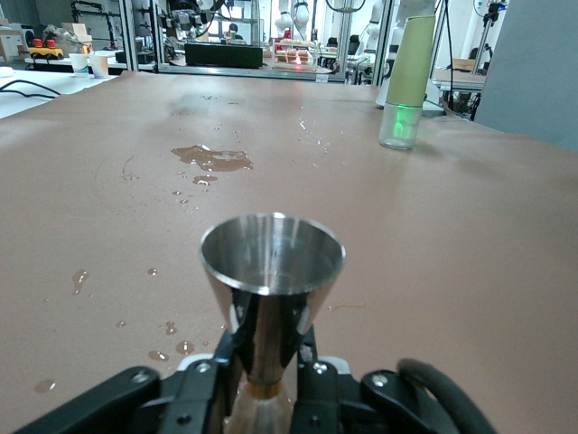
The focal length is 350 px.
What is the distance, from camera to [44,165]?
0.49 m

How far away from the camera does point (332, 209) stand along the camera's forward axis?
16.67 inches

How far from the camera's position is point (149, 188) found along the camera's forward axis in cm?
44.3

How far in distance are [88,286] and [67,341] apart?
57 millimetres

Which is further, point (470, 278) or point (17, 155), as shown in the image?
point (17, 155)

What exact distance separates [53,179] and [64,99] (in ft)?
2.15

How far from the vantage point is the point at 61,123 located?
70.6cm

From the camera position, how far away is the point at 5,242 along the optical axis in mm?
313

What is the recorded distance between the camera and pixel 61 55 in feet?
6.67

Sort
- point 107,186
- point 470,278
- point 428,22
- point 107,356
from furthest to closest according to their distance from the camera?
point 428,22 > point 107,186 > point 470,278 > point 107,356

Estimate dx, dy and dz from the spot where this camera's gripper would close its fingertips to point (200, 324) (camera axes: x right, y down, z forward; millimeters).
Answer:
(-53, 9, 78)

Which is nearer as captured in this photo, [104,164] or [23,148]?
[104,164]

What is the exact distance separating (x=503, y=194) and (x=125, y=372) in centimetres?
54.0

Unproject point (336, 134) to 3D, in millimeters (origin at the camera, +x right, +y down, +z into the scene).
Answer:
(99, -192, 777)

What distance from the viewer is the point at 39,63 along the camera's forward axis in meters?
1.97

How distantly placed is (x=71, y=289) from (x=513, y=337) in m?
0.33

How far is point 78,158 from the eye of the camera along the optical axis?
1.719 feet

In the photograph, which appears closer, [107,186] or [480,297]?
[480,297]

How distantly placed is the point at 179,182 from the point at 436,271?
0.33m

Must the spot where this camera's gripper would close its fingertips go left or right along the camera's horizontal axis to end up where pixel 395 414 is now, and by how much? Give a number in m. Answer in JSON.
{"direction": "right", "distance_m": 0.039}

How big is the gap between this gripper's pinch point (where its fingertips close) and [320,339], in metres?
0.08

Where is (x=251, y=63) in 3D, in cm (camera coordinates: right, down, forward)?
(-26.1, -102.0, 226.6)

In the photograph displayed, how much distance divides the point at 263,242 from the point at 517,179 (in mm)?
585

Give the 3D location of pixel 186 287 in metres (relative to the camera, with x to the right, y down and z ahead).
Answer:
(-0.083, 0.053, 0.275)

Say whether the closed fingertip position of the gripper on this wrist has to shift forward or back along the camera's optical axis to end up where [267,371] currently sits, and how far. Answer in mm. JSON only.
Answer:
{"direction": "back", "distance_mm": 40}

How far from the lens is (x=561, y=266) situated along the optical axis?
0.34 m

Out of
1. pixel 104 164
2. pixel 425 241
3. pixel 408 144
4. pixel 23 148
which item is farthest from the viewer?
pixel 408 144
